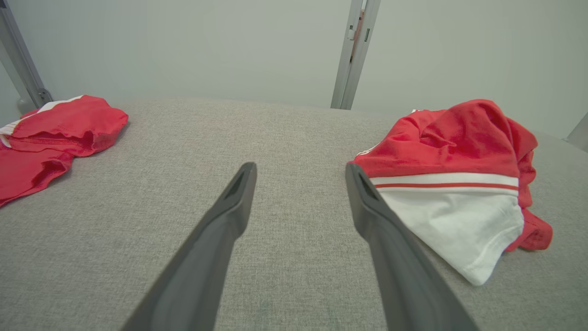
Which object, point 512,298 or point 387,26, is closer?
point 512,298

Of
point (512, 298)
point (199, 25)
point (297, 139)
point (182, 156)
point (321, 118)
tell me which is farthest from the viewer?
point (199, 25)

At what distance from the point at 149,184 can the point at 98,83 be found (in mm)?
724

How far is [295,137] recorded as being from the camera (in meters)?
0.338

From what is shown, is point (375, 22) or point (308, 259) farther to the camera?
point (375, 22)

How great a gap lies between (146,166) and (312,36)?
583mm

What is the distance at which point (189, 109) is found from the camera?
0.393 metres

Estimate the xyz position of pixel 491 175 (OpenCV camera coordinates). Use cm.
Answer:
(17.3, 1.6, 19.1)

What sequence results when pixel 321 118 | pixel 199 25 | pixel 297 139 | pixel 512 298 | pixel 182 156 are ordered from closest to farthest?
1. pixel 512 298
2. pixel 182 156
3. pixel 297 139
4. pixel 321 118
5. pixel 199 25

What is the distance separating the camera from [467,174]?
0.633 ft

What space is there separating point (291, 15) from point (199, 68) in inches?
12.54

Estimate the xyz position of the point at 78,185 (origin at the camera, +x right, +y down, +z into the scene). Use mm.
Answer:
(-228, 29, 229)

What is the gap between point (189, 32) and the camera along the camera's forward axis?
0.633 metres

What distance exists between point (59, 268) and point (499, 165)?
0.373 metres

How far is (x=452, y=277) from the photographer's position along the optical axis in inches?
7.50

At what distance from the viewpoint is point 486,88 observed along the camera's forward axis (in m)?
0.756

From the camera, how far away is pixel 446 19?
63.4 centimetres

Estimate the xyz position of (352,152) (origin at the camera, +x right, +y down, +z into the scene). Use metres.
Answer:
(0.083, -0.007, 0.318)

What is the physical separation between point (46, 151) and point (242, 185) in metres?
0.319

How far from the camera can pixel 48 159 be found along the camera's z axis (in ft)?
0.737

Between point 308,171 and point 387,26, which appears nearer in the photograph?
point 308,171

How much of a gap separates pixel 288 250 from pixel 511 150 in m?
0.217

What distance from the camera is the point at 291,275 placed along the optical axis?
179mm
